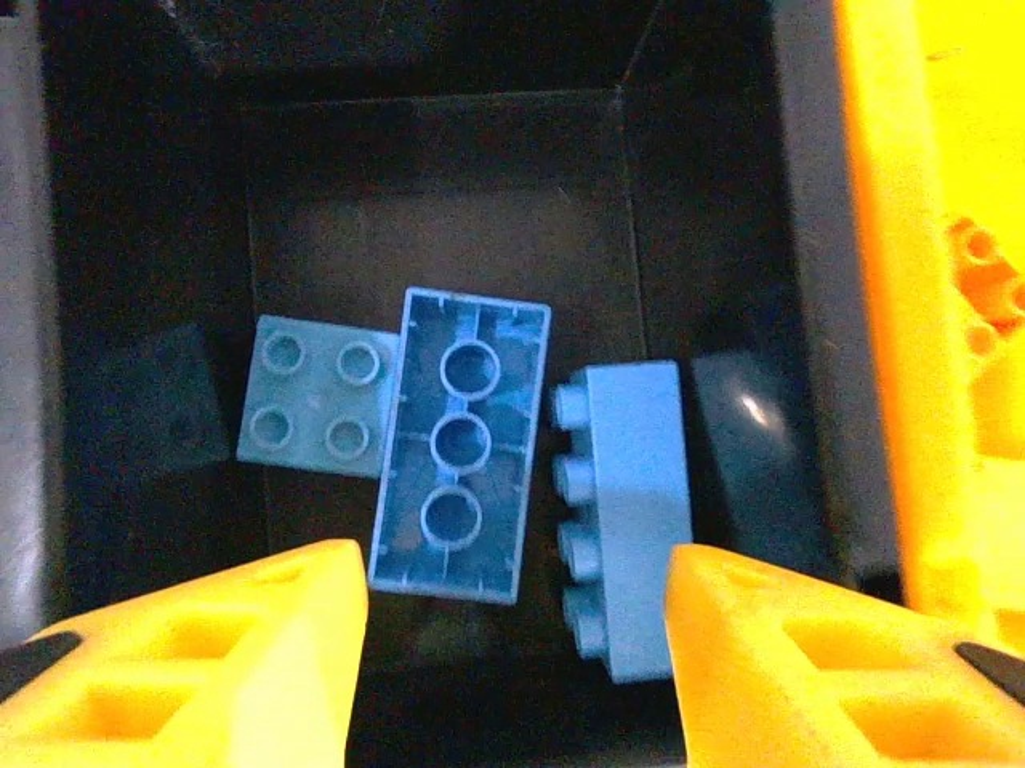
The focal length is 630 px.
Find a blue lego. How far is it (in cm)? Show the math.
Position in the image: (471, 351)
Edges: (441, 596), (477, 299)
Apparent size = √((477 − 441)² + (596 − 299)²) = 299 px
Actual size ≈ 6.3 cm
Depth = focal length × actual size / apparent size = 630 × 6.3 / 299 = 13.3 cm
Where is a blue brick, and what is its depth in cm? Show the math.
Position in the image: (322, 380)
Edges: (307, 470), (328, 326)
Apparent size = √((328 − 307)² + (470 − 326)²) = 146 px
Actual size ≈ 3.1 cm
Depth = focal length × actual size / apparent size = 630 × 3.1 / 146 = 13.4 cm
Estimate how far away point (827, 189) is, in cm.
8.7
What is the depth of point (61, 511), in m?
0.078
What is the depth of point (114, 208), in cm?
9.5
